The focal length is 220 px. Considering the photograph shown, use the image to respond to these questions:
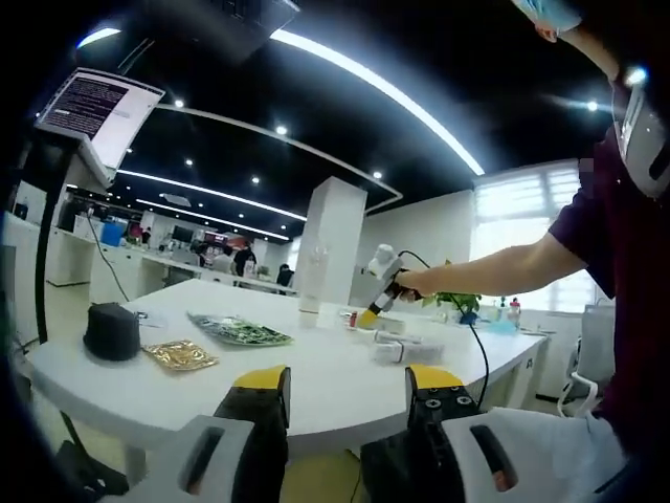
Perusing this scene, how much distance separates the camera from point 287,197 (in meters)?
4.23

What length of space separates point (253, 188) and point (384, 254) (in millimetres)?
4211

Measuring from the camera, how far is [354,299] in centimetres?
360.7

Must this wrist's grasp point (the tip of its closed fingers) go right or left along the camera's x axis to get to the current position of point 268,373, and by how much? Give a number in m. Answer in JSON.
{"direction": "left", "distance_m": 0.034}

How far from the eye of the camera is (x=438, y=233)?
299.8cm

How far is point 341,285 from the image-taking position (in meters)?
3.03

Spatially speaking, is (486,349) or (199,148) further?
(199,148)

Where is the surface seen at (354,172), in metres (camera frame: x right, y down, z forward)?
(0.153, -1.381, 3.141)

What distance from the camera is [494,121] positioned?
1597mm

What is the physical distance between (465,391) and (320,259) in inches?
16.43

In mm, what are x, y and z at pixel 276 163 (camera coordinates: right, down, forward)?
(-1082, -1605, 3186)

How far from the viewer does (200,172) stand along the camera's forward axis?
11.273 feet

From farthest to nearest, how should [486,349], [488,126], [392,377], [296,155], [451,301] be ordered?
[296,155], [488,126], [451,301], [486,349], [392,377]

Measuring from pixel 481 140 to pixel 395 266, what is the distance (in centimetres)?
253.7

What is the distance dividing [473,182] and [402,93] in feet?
6.05

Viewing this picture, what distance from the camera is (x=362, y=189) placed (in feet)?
11.77

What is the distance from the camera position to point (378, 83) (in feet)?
4.49

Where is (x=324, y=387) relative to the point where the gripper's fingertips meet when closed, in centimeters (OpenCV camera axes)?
(-1.5, 5.7, 4.8)

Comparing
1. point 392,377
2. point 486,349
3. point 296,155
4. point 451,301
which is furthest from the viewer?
point 296,155

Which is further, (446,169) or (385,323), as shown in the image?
(446,169)

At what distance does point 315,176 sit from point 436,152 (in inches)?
76.80

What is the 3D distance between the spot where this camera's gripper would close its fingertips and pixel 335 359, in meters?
0.15

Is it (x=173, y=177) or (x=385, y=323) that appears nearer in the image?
(x=385, y=323)

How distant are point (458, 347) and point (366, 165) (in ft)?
9.79

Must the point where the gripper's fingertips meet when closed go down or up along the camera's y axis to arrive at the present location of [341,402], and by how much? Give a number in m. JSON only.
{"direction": "down", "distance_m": 0.057}

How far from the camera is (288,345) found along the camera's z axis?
27.9cm

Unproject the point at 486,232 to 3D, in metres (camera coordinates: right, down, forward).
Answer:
(1.792, -0.403, 2.363)
